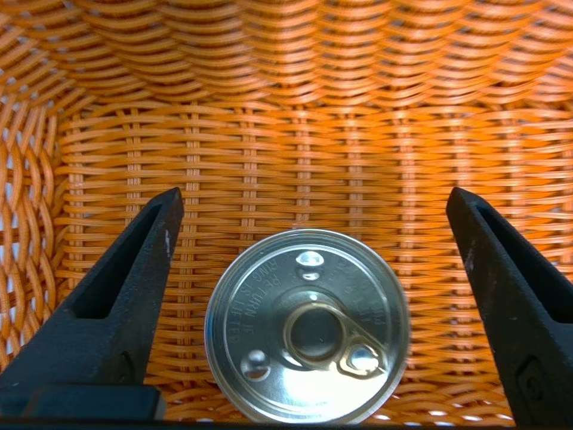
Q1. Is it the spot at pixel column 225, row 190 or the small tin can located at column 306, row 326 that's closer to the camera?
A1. The small tin can located at column 306, row 326, it seems.

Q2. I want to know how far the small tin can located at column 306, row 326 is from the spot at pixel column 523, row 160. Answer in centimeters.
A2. Somewhere around 12.3 centimeters.

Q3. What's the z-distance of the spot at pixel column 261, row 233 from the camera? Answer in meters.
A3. It's 0.170 meters away.

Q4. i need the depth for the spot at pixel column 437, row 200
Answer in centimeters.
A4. Roughly 17.2 centimeters from the viewpoint.

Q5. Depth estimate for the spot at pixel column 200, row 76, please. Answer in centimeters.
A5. Roughly 15.5 centimeters.

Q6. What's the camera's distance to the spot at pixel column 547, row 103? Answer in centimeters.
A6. That's 17.3 centimeters.

